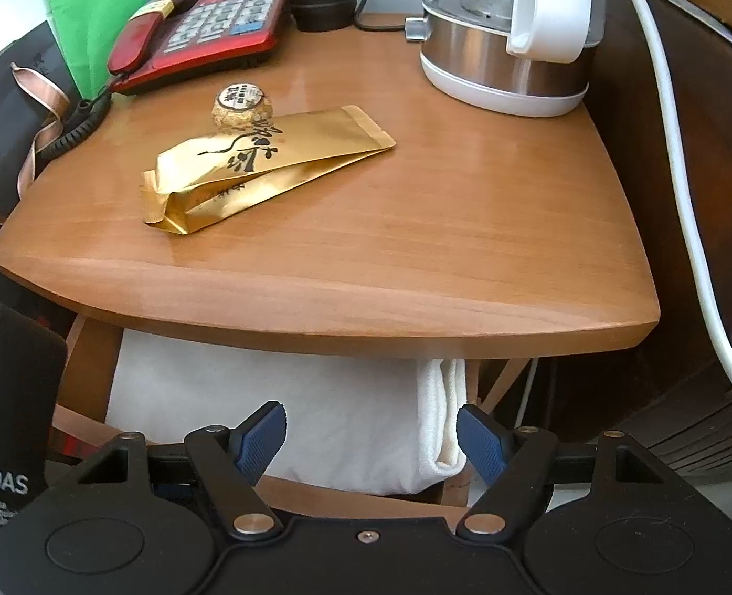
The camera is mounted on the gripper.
[request] Point to the gold foil ball.
[reply] [243, 104]
[request] Point to a red telephone.
[reply] [200, 31]
[request] Can you see a gold packet? True or false?
[reply] True.
